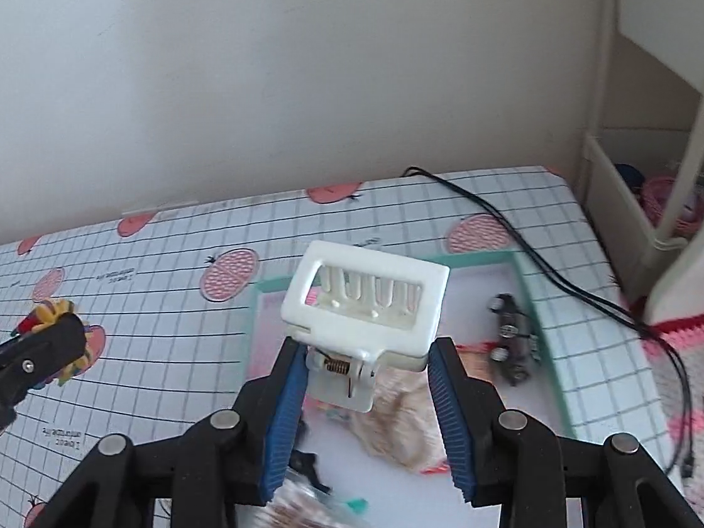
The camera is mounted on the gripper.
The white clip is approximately 0.047 meters in width.
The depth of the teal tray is 0.248 meters.
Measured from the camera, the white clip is 0.129 meters away.
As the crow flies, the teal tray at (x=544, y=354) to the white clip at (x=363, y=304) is 0.184 meters.
